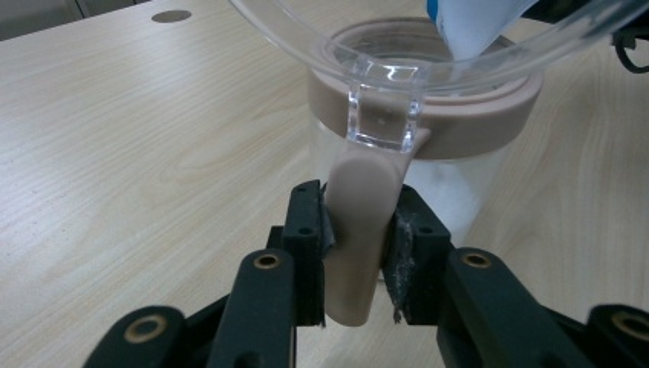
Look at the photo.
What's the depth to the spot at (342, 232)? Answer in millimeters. Roughly 79 mm.
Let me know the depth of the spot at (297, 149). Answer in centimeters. Roughly 22.6 cm.
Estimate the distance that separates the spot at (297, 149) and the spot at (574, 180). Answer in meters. Roughly 0.178 m.
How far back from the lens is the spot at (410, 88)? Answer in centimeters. Roughly 6.7 cm.
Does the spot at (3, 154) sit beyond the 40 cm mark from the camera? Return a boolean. False
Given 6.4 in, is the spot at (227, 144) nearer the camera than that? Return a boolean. False
